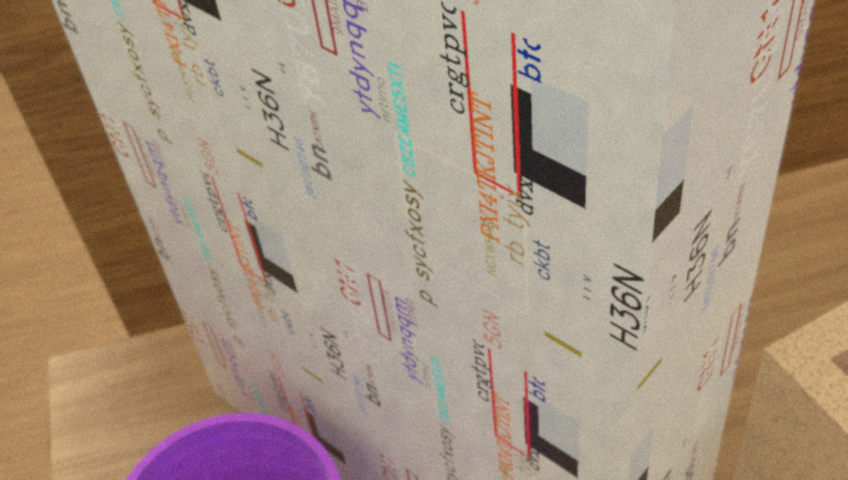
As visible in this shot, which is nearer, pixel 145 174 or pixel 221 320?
pixel 145 174

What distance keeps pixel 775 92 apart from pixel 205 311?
24.2cm

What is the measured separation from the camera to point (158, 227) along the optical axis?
0.375m

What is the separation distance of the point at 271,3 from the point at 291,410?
0.206 m

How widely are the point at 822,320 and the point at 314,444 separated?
15.8 cm

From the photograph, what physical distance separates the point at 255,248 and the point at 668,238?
15.6 cm

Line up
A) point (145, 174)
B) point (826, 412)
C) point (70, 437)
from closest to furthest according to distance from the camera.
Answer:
point (826, 412), point (145, 174), point (70, 437)

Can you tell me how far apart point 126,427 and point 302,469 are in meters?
0.114

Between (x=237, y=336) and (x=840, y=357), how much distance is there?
0.200 m

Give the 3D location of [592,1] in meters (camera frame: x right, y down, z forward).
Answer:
(0.026, -0.036, 0.170)

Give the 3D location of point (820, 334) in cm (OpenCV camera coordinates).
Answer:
(11.1, 2.6, 31.1)

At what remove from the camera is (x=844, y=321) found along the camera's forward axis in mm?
313

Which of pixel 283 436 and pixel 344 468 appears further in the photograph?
pixel 344 468

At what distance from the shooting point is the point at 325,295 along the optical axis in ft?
1.032

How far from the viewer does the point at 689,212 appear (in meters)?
0.207

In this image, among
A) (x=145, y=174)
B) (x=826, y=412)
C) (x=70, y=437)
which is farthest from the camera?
(x=70, y=437)

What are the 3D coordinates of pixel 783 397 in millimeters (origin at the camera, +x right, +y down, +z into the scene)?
(101, 44, 311)

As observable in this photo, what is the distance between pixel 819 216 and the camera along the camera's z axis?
49.6 centimetres

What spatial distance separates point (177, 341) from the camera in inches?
18.96

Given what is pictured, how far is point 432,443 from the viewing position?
332mm

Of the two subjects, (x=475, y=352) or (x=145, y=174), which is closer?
(x=475, y=352)

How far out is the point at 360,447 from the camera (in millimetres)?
379

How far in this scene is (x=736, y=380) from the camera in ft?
1.454
